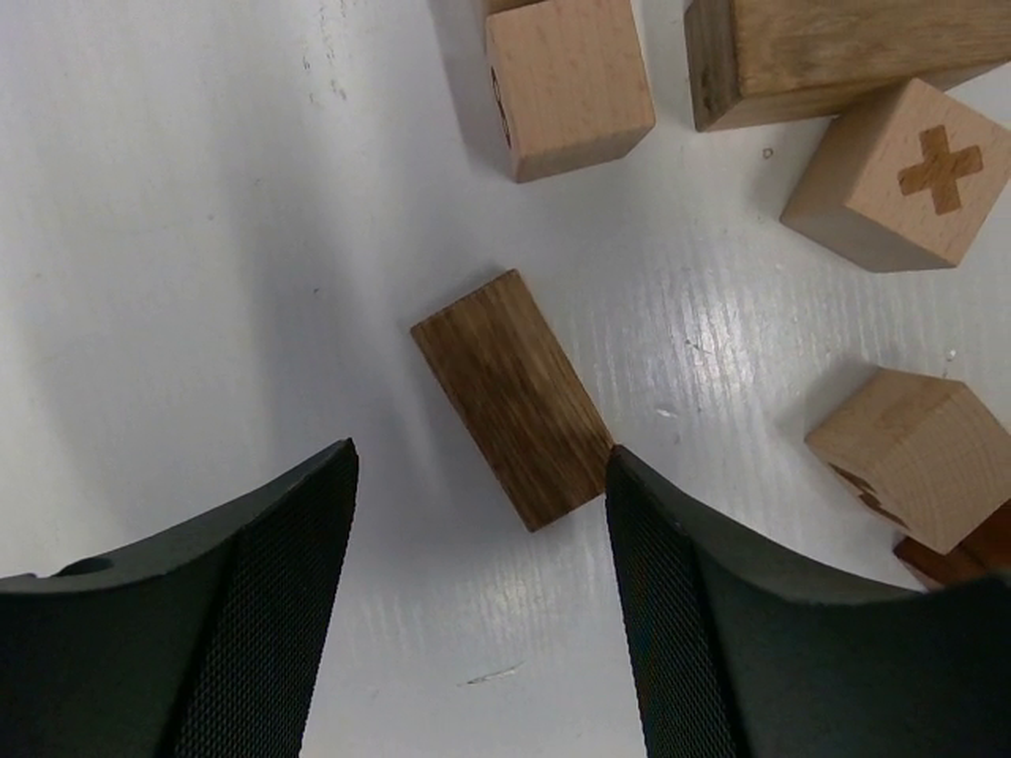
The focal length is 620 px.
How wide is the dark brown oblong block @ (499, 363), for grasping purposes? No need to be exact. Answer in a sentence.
In reality, the dark brown oblong block @ (499, 363) is 3 centimetres wide.
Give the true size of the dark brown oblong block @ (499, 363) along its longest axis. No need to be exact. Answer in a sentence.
A ruler laid along the dark brown oblong block @ (499, 363) would read about 6 centimetres.
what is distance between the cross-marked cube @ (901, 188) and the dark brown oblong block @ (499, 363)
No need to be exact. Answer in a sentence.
Taking depth into account, the cross-marked cube @ (901, 188) and the dark brown oblong block @ (499, 363) are 9 centimetres apart.
